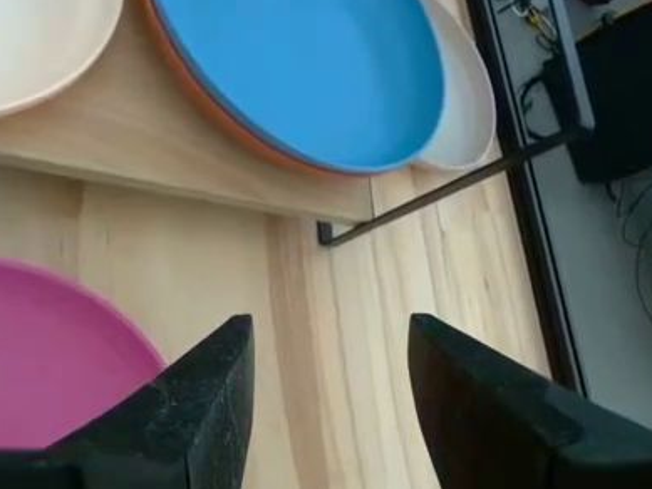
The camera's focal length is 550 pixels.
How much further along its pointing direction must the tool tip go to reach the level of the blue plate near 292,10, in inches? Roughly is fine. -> 11 in
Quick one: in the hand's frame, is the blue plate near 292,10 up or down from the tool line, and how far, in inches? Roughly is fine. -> 3 in up
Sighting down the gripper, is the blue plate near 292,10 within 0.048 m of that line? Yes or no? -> no
